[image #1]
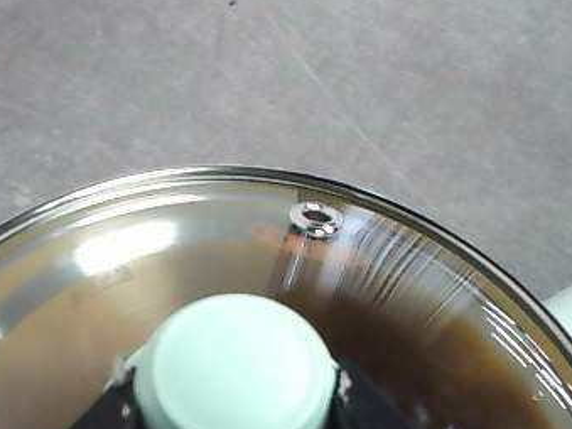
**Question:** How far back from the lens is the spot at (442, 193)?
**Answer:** 384mm

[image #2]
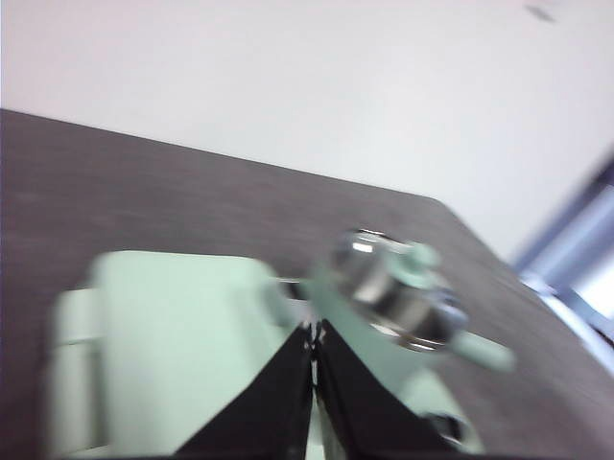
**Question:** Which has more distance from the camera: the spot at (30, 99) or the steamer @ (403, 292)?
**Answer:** the spot at (30, 99)

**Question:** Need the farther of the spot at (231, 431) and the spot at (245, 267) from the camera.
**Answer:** the spot at (245, 267)

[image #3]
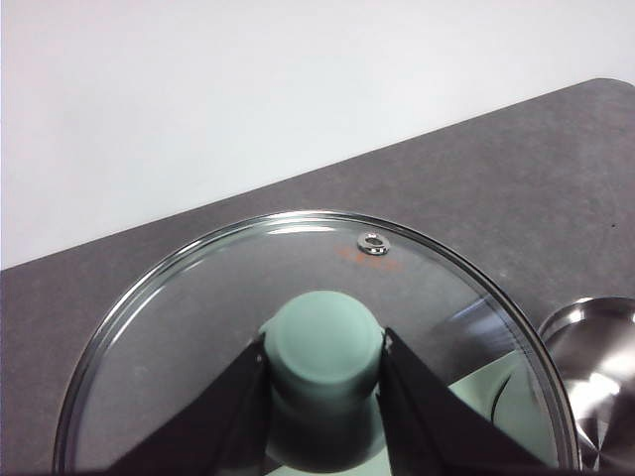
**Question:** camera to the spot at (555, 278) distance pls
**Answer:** 528mm

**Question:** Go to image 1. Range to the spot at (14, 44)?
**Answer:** 439mm

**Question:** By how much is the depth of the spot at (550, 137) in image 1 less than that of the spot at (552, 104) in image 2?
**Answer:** 721mm

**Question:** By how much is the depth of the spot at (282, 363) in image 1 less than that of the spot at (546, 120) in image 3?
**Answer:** 653mm

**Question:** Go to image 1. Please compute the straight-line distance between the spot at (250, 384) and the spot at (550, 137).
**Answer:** 340mm

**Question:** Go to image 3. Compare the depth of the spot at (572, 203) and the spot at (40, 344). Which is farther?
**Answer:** the spot at (572, 203)

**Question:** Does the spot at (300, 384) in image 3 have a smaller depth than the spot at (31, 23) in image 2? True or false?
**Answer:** true

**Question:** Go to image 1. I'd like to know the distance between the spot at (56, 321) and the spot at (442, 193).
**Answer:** 257mm

